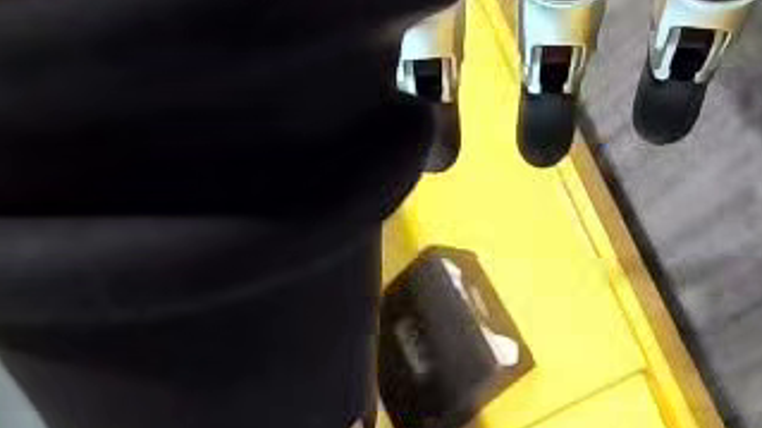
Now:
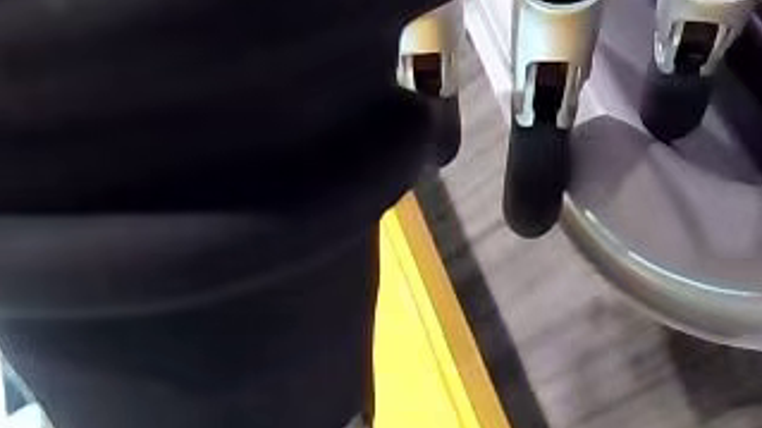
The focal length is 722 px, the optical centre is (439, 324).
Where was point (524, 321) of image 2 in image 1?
[664, 221]
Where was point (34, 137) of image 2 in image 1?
on the gripper
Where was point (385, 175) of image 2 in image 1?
on the gripper
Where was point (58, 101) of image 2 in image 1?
on the gripper
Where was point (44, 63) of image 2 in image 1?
on the gripper
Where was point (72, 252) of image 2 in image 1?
on the gripper
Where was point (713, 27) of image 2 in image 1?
on the gripper
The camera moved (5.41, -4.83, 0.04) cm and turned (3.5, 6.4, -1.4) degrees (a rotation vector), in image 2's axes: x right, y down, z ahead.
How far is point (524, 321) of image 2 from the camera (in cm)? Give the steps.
Same point in image 1: (664, 221)
Lens distortion: small
Corrected for the turn = (664, 221) rotated by (-3.5, -6.4, 1.4) degrees = (579, 272)
Parallax in x = 579 - 524 = 55 px
Pixels from centre = 579 - 439 = 140 px
Depth = (focal length · move right - pixels from centre · move ahead) / parallax = (722 · 5.41 - 140 · 0.04) / 55 = (3906.02 - 5.6) / 55 = 3900.42 / 55 = 70.9 cm
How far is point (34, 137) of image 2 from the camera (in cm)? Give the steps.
Same point in image 1: it moves with the camera, so can't triangulate
Depth by eye ≈ 5.1 cm
